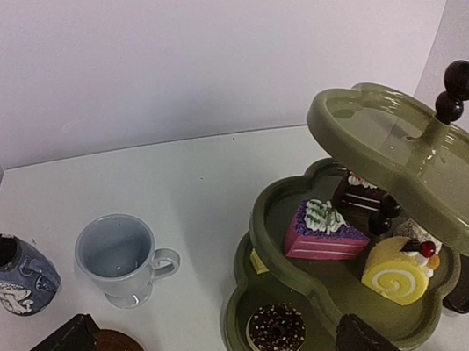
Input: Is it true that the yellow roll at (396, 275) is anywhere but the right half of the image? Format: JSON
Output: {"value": "no"}
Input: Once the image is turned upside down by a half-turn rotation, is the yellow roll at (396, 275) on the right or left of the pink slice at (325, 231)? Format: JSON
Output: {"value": "left"}
